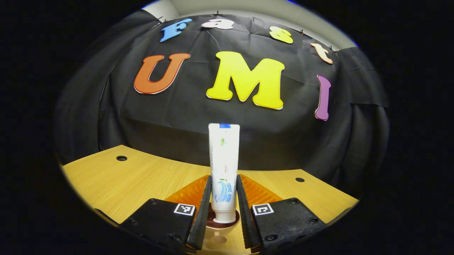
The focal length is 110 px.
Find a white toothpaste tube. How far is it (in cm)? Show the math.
Pixel: (223, 156)
Edges: (211, 173), (237, 173)
Size in the image = 237 − 211 = 26 px
Real size ≈ 2.9 cm
Depth = focal length × real size / size in the image = 110 × 2.9 / 26 = 12.3 cm
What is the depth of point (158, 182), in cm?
26.5
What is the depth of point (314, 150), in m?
0.484
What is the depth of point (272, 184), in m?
0.360
